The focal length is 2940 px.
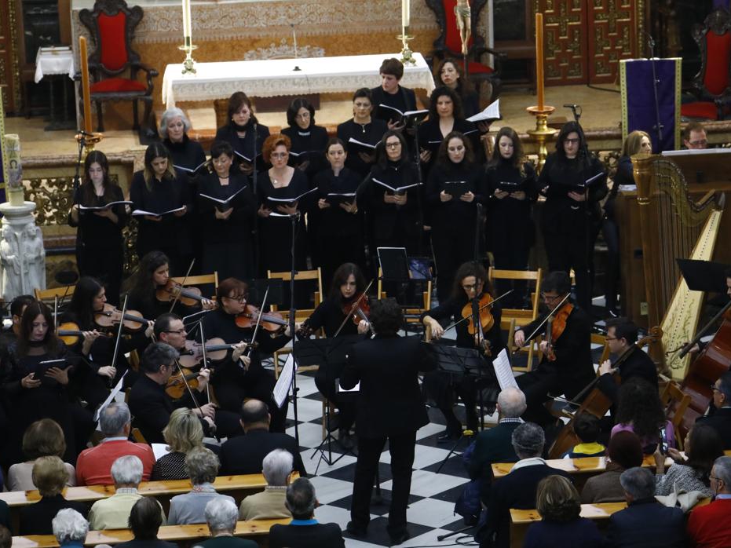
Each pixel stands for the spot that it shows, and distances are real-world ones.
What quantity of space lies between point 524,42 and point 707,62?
543 cm

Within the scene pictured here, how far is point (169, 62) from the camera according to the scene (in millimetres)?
31136

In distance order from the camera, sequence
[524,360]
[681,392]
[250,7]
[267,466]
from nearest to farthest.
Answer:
[267,466] < [681,392] < [524,360] < [250,7]

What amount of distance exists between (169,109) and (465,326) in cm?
476

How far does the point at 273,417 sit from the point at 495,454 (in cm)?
297

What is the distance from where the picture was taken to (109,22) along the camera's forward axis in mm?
30237

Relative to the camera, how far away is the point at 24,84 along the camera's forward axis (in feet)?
110

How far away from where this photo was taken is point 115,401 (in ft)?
50.5

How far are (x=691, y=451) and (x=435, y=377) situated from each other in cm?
465

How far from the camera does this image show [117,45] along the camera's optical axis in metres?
30.3

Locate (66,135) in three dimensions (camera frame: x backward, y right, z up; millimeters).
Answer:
(-31128, -3174, 1470)

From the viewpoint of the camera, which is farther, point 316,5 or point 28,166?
point 316,5

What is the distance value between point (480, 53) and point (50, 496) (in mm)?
18219

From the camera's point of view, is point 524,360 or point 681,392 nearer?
point 681,392

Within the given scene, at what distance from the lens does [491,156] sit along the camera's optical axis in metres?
22.4

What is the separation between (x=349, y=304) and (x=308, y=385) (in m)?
2.27

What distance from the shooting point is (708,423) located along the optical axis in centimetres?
1559

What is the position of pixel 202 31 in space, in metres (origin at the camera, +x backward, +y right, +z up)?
(-30.68, -1.71, 2.54)

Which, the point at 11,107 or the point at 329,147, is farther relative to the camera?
the point at 11,107

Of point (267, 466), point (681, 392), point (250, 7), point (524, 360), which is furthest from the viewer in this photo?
point (250, 7)

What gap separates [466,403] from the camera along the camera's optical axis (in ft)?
60.2

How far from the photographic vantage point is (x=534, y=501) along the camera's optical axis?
13691mm

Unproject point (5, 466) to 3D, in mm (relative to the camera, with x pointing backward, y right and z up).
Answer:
(-16836, -2068, -1106)
